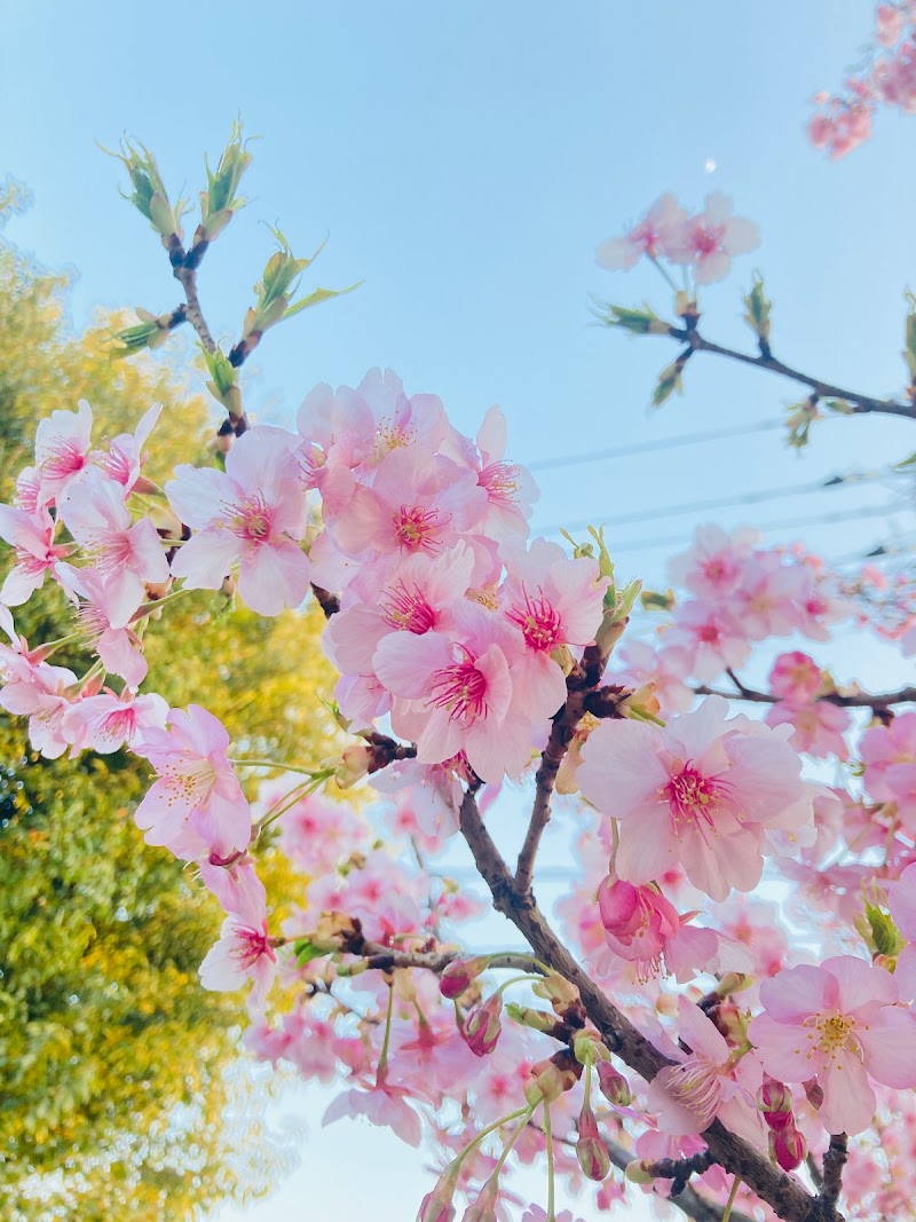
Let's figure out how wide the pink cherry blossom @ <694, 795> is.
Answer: roughly 3.2 centimeters
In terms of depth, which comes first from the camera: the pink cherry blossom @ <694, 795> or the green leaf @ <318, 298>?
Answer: the pink cherry blossom
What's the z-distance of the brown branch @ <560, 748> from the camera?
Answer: roughly 13.6 centimeters
